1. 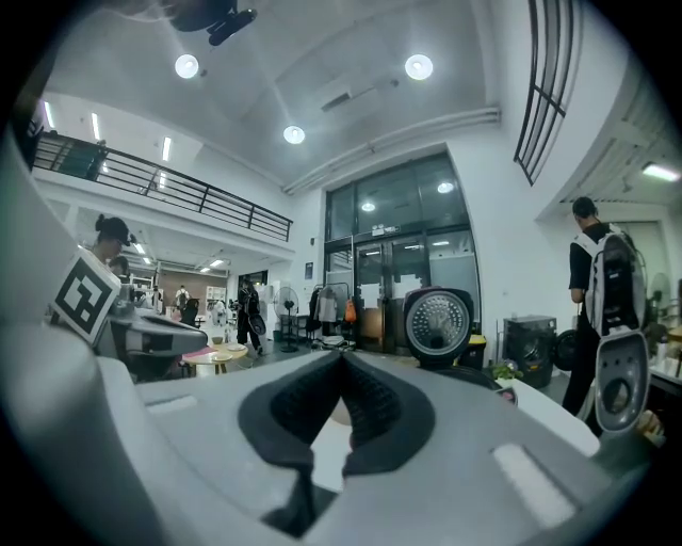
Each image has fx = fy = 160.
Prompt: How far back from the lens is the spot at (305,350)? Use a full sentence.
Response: The spot at (305,350) is at a depth of 3.31 meters.

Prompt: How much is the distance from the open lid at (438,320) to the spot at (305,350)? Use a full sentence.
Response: distance from the open lid at (438,320) to the spot at (305,350) is roughly 3.40 meters

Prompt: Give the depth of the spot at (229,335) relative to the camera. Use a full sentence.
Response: The depth of the spot at (229,335) is 1.24 meters.

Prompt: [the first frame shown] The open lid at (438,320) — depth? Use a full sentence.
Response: The distance from the camera to the open lid at (438,320) is 0.51 meters.

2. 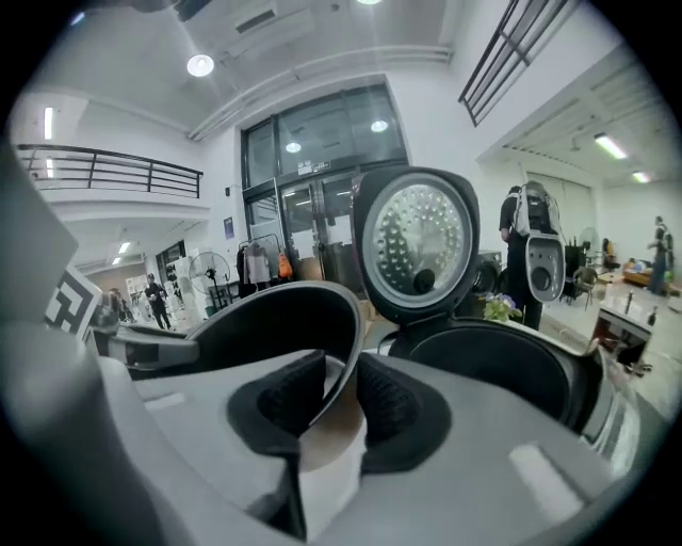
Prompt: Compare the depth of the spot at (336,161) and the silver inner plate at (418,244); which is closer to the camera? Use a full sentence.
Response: For the spot at (336,161) versus the silver inner plate at (418,244), closer to the camera is the silver inner plate at (418,244).

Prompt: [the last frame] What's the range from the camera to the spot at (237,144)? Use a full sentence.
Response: The camera is separated from the spot at (237,144) by 2.73 meters.

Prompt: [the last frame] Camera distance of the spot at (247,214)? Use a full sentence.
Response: In camera coordinates, the spot at (247,214) has a depth of 3.23 meters.

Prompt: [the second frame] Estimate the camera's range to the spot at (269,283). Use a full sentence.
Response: The scene depth at the spot at (269,283) is 3.59 meters.

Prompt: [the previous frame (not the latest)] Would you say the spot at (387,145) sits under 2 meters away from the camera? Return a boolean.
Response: False

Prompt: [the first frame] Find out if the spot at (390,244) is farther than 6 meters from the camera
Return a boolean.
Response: False

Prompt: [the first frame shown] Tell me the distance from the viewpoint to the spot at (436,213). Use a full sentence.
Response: The spot at (436,213) lies at roughly 2.94 meters from the camera.

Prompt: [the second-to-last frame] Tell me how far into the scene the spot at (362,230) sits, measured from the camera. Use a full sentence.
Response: The camera sees the spot at (362,230) at a depth of 3.90 meters.

